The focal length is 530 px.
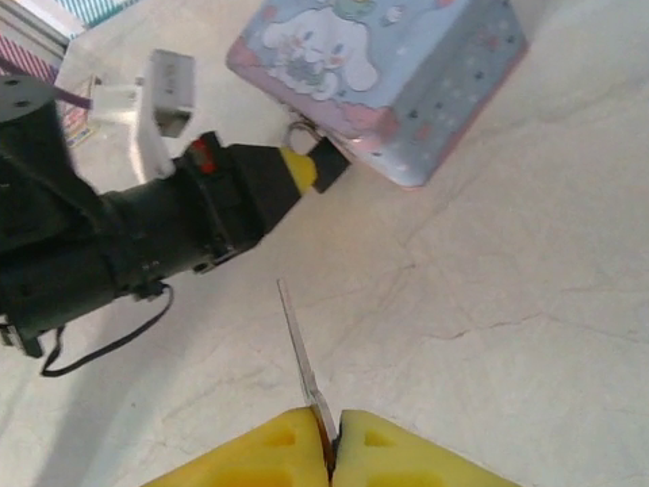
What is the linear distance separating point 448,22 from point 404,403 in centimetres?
21.3

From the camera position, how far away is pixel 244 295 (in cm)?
41.0

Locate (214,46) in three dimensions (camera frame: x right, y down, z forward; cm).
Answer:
(-11.9, -21.2, 56.8)

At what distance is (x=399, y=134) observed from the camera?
0.994ft

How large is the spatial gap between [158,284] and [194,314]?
14.3cm

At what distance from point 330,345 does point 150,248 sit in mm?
134

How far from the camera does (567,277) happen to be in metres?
0.279

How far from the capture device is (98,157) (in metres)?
0.630

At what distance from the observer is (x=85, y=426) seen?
465 mm

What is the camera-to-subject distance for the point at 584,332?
266 mm

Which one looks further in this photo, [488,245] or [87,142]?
[87,142]

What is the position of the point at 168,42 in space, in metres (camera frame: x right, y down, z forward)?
(-0.188, -0.242, 0.636)

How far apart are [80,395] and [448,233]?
0.370 meters

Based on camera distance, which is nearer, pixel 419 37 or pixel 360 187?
pixel 419 37

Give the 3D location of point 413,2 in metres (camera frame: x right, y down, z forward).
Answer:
(0.051, -0.138, 0.302)

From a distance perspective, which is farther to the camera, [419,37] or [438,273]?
[438,273]

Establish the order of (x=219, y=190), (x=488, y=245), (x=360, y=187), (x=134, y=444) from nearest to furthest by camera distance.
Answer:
(x=219, y=190) < (x=488, y=245) < (x=360, y=187) < (x=134, y=444)

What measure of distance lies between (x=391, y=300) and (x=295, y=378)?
0.085 m

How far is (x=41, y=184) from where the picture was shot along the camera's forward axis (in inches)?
8.83

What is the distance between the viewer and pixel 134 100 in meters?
0.318

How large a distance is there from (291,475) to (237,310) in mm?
345

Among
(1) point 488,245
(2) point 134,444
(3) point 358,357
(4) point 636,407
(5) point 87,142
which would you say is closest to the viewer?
(4) point 636,407

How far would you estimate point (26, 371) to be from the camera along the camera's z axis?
554 millimetres
